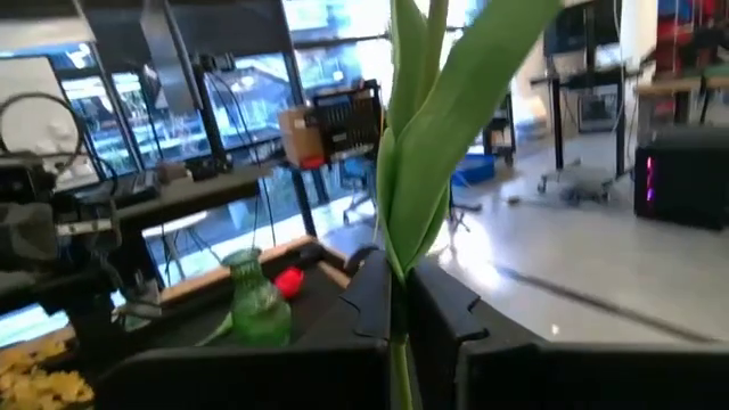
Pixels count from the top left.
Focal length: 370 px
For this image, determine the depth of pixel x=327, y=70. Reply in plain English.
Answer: The camera's distance to pixel x=327, y=70 comes out to 3.83 m.
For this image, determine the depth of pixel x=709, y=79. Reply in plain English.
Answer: The camera's distance to pixel x=709, y=79 comes out to 2.22 m.
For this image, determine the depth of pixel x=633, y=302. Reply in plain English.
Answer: The camera's distance to pixel x=633, y=302 comes out to 1.84 m.
